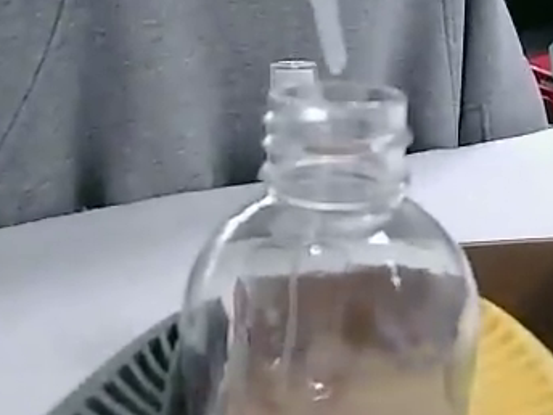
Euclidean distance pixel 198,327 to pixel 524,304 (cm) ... 26.8
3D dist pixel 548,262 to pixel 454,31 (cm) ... 25.2
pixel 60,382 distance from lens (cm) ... 34.7
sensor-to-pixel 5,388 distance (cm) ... 34.6
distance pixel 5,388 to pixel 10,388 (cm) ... 0.2
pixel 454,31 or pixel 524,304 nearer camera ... pixel 524,304
